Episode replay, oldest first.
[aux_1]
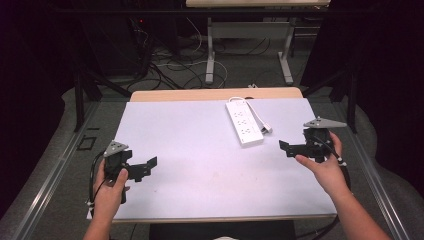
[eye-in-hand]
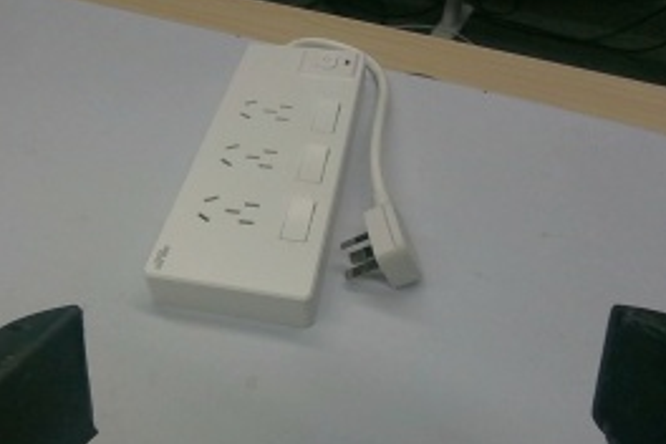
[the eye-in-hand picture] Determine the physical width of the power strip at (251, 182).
86 mm
